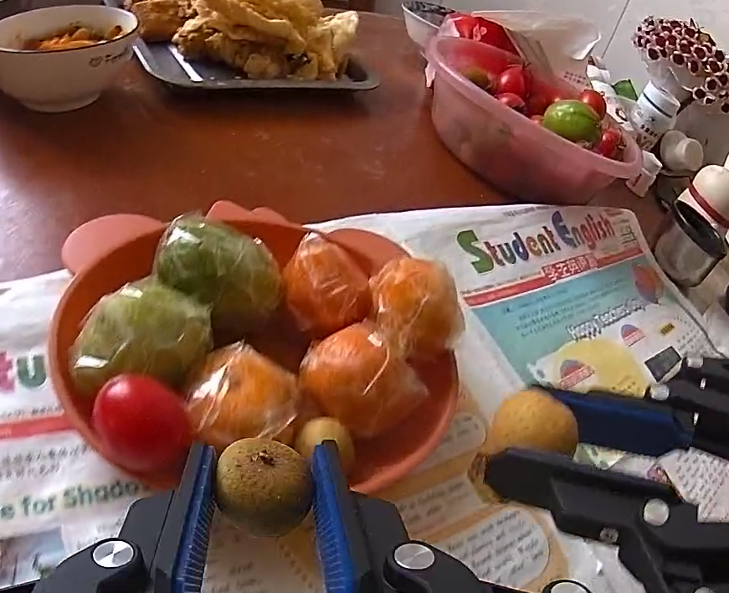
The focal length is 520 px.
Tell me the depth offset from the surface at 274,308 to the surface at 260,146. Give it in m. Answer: 0.133 m behind.
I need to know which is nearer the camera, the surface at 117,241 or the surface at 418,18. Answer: It's the surface at 117,241.
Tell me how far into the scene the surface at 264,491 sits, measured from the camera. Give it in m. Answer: The camera is 0.105 m from the surface at 264,491.
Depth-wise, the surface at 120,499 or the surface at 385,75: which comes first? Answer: That would be the surface at 120,499.
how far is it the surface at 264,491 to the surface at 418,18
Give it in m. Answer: It's about 0.578 m.
